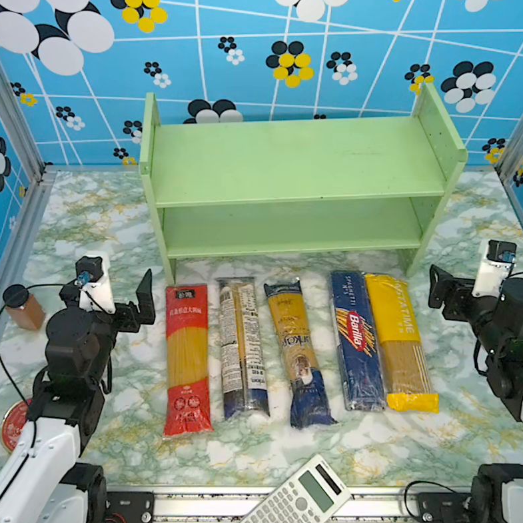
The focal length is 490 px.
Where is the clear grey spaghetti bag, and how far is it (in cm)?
(244, 371), 86.9 cm
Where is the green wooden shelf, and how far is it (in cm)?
(256, 193), 80.9 cm
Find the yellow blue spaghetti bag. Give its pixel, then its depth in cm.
(308, 403), 82.6 cm
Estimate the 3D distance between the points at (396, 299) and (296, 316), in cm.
20.4
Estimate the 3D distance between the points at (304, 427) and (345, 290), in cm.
27.2
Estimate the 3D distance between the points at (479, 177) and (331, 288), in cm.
51.8
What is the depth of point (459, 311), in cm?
77.3
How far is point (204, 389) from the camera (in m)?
0.848
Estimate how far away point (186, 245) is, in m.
0.914
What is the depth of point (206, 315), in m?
0.958
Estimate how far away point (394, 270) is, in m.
1.040
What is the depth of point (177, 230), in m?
0.938
